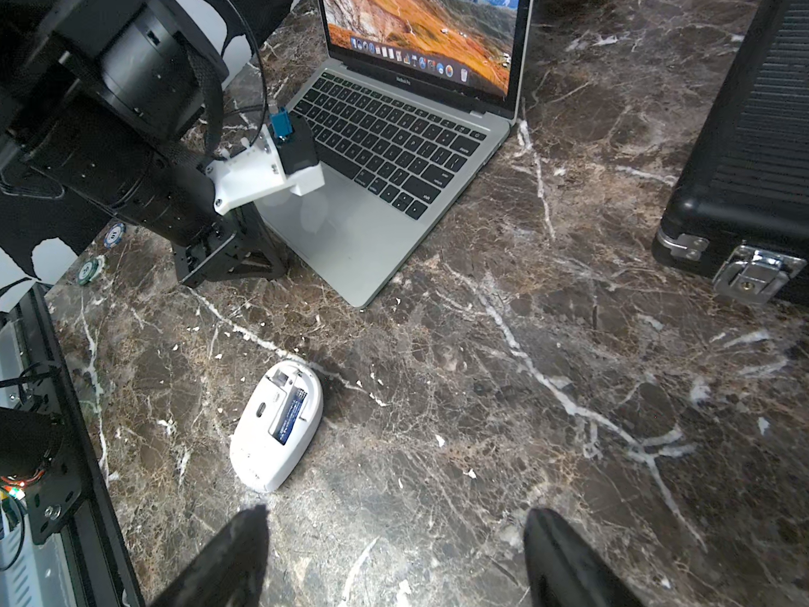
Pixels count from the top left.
Prompt: Which way, left or right, should the view swing so the shot moves off the white wireless mouse and onto the silver laptop?
1) right
2) left
Response: 1)

Prompt: Suppose the arm on whichever side of the frame is closer handles the white wireless mouse. Is that the right-side arm?
1) no
2) yes
Response: 1)

